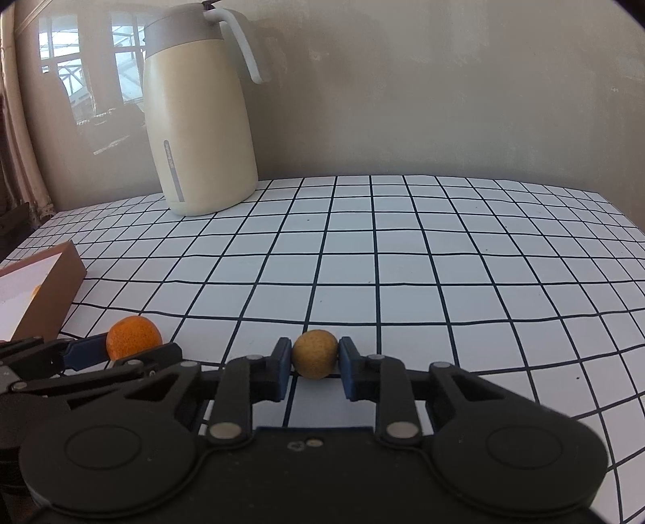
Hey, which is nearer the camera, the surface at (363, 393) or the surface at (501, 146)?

the surface at (363, 393)

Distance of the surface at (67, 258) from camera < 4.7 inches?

nope

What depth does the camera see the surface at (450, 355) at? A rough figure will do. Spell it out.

six inches

